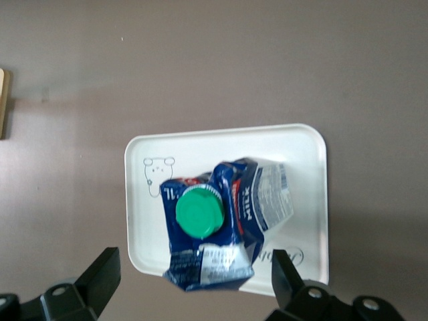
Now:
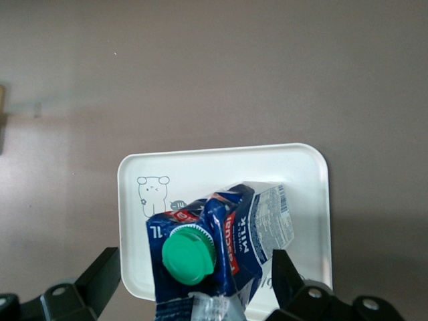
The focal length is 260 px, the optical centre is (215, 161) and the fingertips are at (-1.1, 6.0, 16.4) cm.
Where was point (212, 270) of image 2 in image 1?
[221, 223]
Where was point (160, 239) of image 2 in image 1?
[173, 201]
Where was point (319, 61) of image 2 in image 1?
[319, 46]
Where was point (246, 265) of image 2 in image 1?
[250, 231]
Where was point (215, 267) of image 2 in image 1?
[223, 221]
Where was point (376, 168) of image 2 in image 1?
[371, 148]
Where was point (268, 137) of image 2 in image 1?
[270, 119]
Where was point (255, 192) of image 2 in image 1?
[258, 165]
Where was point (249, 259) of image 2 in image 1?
[252, 225]
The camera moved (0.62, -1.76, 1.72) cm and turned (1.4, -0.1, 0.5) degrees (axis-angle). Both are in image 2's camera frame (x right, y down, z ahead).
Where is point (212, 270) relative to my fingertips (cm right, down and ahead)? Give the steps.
Same point in image 1: (221, 223)
Lens distortion: small
Without the rotation = (221, 223) rotated by (-1.4, 0.1, -0.5) degrees = (222, 230)
Parallax in y = 230 - 270 = -40 px
Pixels from centre = 230 - 161 = 69 px
Depth = (focal length * move down - pixels from centre * move ahead) / parallax = (260 * (-1.76) - 69 * 1.72) / (-40) = (-457.6 - 118.68) / (-40) = -576.28 / (-40) = 14.4 cm
Right of the camera = (x - centre x) * depth / focal length = (212 - 215) * 14.4 / 260 = -0.2 cm
Down from the camera = (y - centre y) * depth / focal length = (270 - 161) * 14.4 / 260 = 6.0 cm
Offset = (right, down, depth) - fingertips = (-0.2, 6.0, 14.4) - (-1.1, 6.0, 16.4) = (0.9, 0.0, -2.0) cm
Between the fingers? yes
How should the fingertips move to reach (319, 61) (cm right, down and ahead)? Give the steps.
Same point in image 1: (319, 46)
Lens distortion: small
Without the rotation = (319, 46) rotated by (-1.4, 0.1, -0.5) degrees = (317, 53)
Parallax in y = 53 - 61 = -8 px, too small to triangulate
Depth by eye ≈ 30.5 cm
Right of the camera = (x - centre x) * depth / focal length = (319 - 215) * 30.5 / 260 = 12.2 cm
Down from the camera = (y - centre y) * depth / focal length = (61 - 161) * 30.5 / 260 = -11.7 cm
Offset = (right, down, depth) - fingertips = (12.2, -11.7, 30.5) - (-1.1, 6.0, 16.4) = (13.3, -17.7, 14.1) cm
Between the fingers? no
